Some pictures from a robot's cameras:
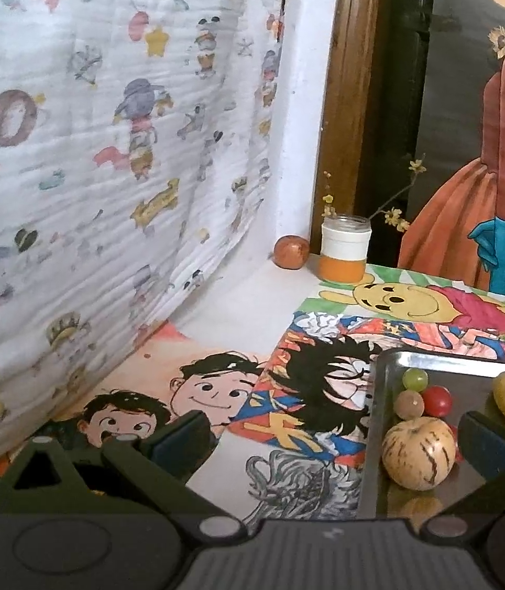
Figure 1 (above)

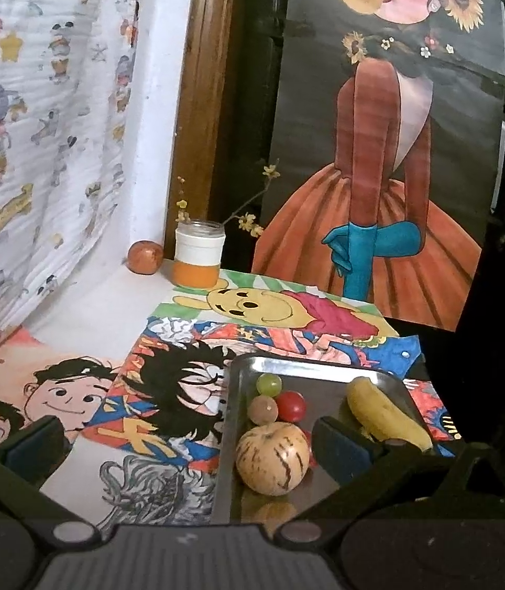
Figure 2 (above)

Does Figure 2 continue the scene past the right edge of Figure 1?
Yes
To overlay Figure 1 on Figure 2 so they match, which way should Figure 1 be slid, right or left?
Left
